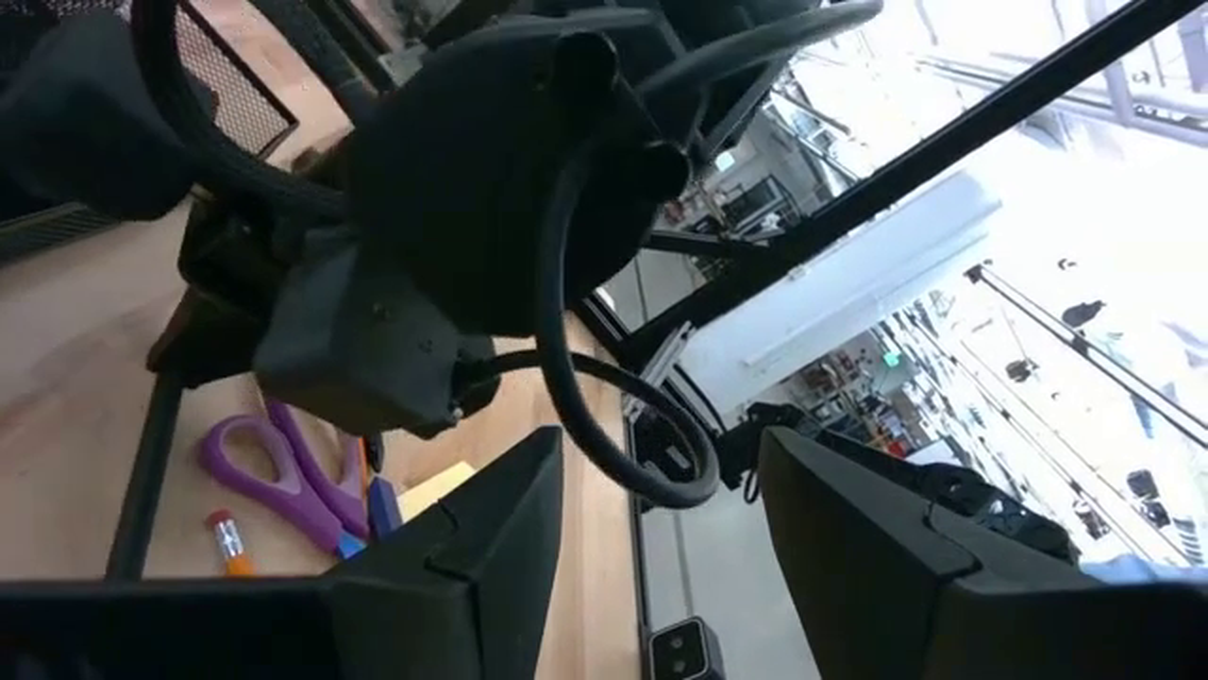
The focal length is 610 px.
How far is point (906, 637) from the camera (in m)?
0.064
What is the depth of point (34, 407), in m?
0.217
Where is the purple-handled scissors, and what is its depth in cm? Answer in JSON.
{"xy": [321, 503], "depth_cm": 28.8}
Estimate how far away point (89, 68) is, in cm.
15.8
